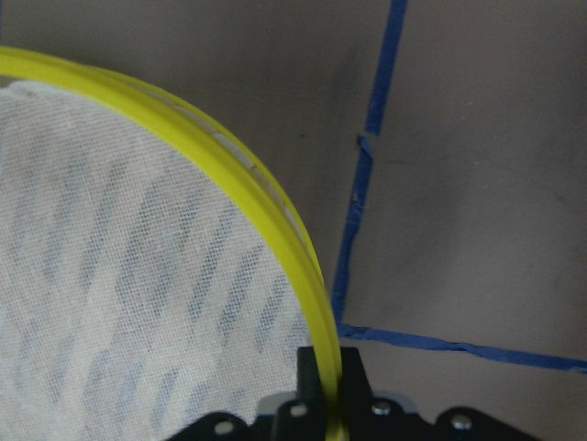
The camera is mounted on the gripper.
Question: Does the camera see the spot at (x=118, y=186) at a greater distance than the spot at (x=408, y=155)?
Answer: No.

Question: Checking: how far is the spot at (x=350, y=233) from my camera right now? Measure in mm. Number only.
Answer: 276

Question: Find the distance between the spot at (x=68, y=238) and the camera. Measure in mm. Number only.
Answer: 162

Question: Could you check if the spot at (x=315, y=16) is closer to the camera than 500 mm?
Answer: Yes.

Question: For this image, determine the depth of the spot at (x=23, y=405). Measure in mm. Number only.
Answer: 175

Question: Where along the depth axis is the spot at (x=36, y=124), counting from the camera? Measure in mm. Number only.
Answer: 149

